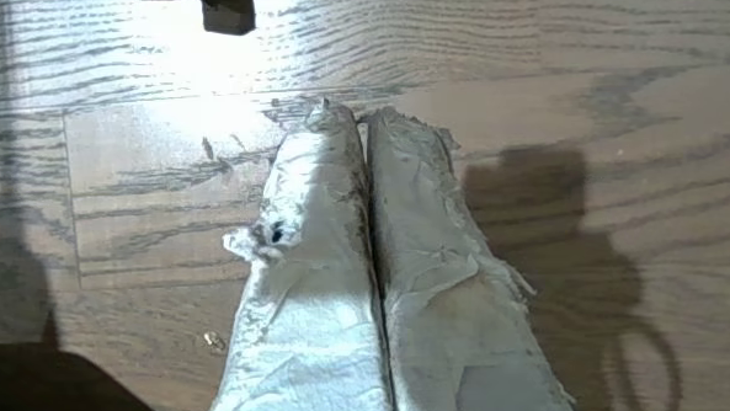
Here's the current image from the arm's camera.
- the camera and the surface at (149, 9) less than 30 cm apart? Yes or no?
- No
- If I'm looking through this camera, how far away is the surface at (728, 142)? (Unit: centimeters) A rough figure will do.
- 55 cm
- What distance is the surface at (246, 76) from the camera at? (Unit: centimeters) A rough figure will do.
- 53 cm
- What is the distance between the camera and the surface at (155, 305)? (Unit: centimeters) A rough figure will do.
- 55 cm
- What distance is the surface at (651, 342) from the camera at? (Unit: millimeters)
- 565 mm
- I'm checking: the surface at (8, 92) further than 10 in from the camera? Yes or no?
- Yes
